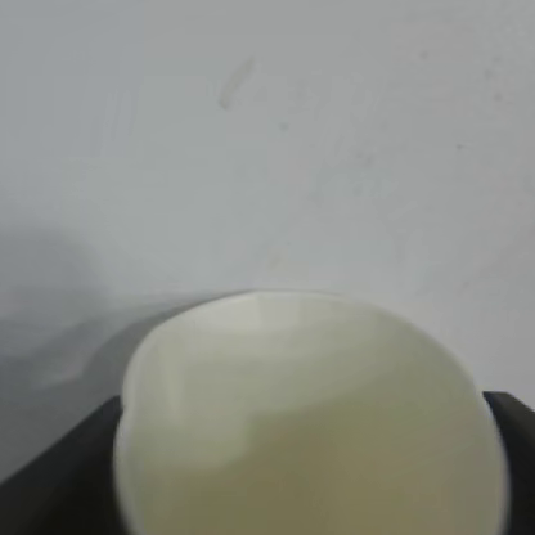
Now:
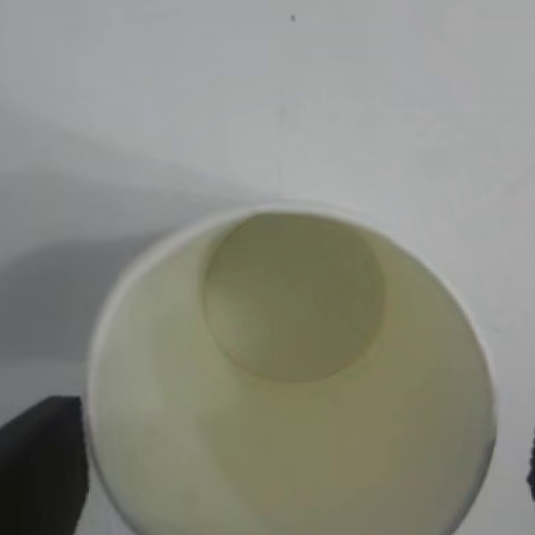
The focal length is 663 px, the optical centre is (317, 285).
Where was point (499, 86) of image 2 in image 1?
[183, 234]
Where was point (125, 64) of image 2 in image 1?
out of view
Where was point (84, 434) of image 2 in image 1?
on the gripper
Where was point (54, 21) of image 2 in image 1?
out of view
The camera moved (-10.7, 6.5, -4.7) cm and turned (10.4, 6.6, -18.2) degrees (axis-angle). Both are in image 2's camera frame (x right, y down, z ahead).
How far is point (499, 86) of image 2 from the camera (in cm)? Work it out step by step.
Match in image 1: (183, 234)
Lens distortion: small
With the camera's turn undone = (183, 234) rotated by (-10.4, -6.6, 18.2) degrees = (107, 300)
Shift in x = 107 - 499 = -392 px
Pixels from centre = 107 - 317 = -210 px
Depth = (focal length * move right - pixels from centre * move ahead) / shift = (663 * (-10.7) - (-210) * (-4.7)) / (-392) = (-7094.1 - 987) / (-392) = -8081.1 / (-392) = 20.6 cm
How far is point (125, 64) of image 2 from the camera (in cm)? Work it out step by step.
Match in image 1: out of view, so can't triangulate
Depth by eye ≈ 20.0 cm
